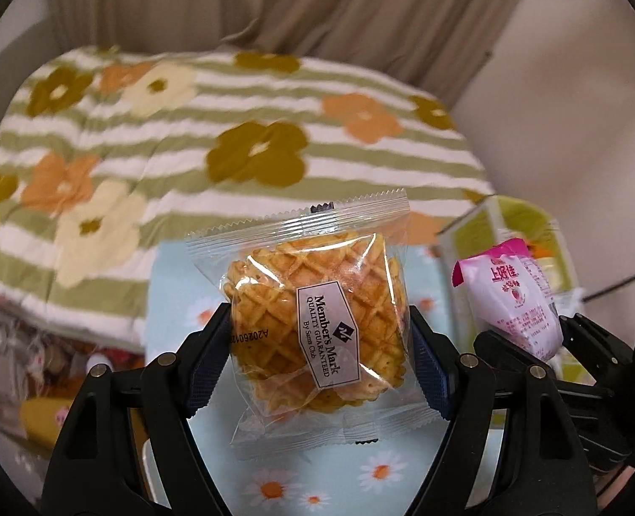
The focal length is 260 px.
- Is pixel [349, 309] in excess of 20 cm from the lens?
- No.
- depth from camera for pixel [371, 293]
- 10.3 cm.
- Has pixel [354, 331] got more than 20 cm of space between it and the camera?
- No.
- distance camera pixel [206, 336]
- 9.4 cm.
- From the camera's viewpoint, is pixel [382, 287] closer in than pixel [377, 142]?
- Yes.
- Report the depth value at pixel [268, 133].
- 63.7 cm.
